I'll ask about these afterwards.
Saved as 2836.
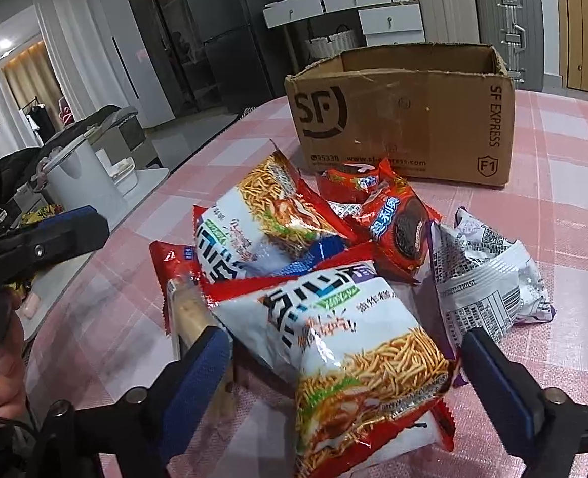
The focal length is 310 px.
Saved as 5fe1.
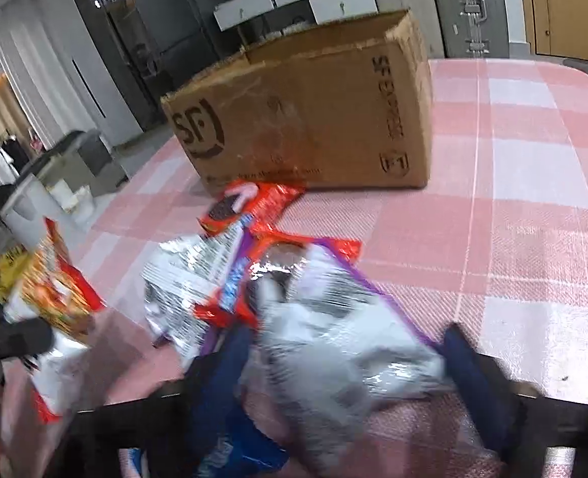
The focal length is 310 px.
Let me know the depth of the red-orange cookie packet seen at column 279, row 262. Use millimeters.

170

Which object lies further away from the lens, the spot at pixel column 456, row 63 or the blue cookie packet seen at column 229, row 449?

spot at pixel column 456, row 63

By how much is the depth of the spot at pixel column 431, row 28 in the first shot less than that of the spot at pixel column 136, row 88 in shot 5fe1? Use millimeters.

1300

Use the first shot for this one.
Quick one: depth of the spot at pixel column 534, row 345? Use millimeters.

141

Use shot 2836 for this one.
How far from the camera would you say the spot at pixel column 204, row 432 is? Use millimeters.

179

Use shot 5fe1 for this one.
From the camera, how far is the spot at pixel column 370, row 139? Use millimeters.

199

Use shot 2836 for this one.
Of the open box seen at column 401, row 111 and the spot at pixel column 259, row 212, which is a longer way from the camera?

open box seen at column 401, row 111

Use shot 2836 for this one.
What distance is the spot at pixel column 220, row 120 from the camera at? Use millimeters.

2685

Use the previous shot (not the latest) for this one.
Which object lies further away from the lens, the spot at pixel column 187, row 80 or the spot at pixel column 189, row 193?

spot at pixel column 187, row 80

